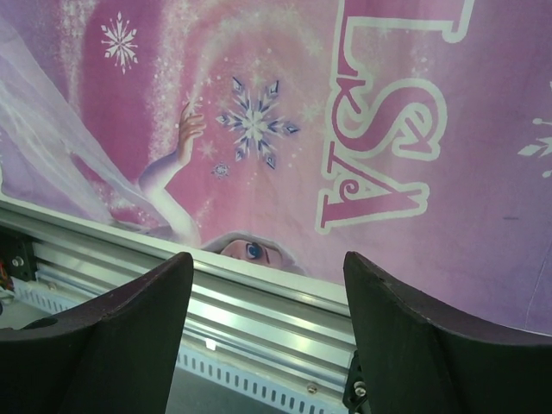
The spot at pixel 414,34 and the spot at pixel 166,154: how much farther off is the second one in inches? 3.8
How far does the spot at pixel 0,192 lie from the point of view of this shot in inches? 16.1
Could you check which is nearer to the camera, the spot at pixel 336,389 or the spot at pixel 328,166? spot at pixel 328,166
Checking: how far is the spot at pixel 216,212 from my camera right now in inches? 11.7
